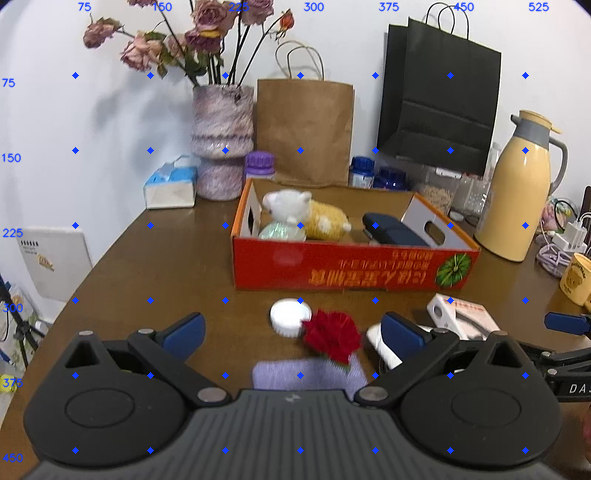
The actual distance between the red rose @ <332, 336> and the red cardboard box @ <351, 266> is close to 0.099 m.
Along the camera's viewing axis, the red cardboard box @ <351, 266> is 0.304 m out.
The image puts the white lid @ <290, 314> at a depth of 0.267 m.
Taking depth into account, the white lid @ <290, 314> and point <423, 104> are 0.489 m apart.
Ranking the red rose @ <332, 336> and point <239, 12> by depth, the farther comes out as point <239, 12>.
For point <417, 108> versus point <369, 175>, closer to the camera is point <417, 108>.
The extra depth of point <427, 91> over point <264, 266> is 0.155 m.
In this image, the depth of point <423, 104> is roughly 0.465 m.
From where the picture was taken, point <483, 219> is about 0.485 m away.
